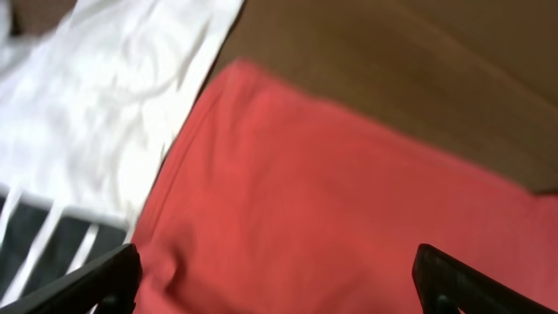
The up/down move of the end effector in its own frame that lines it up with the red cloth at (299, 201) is 86 mm down.
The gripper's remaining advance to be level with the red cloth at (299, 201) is 157 mm.
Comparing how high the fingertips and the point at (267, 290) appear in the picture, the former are higher.
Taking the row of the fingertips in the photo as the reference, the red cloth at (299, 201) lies above it.
